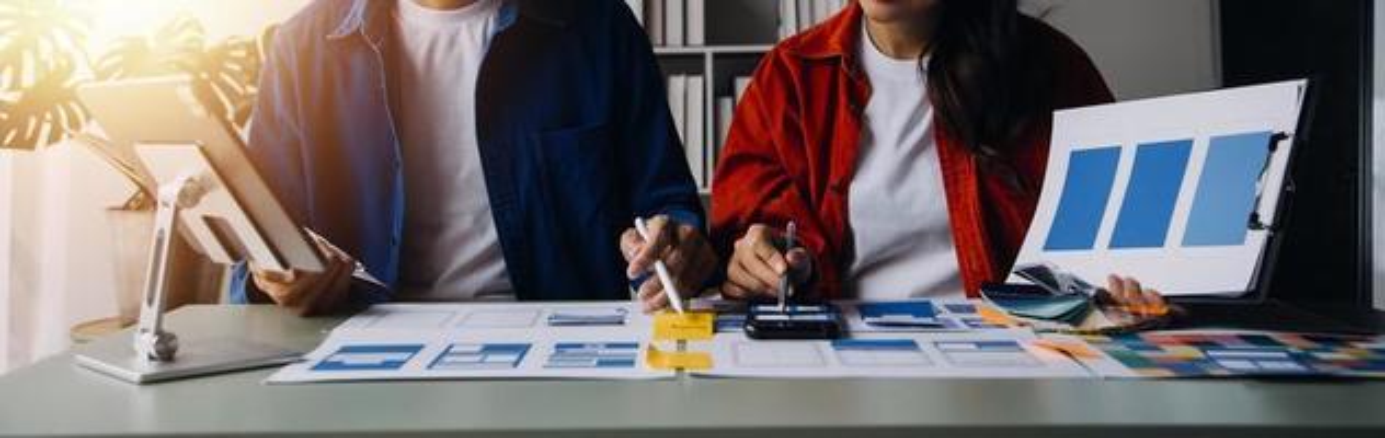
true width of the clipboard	0.2 m
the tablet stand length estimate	0.2 m
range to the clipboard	1.6 m
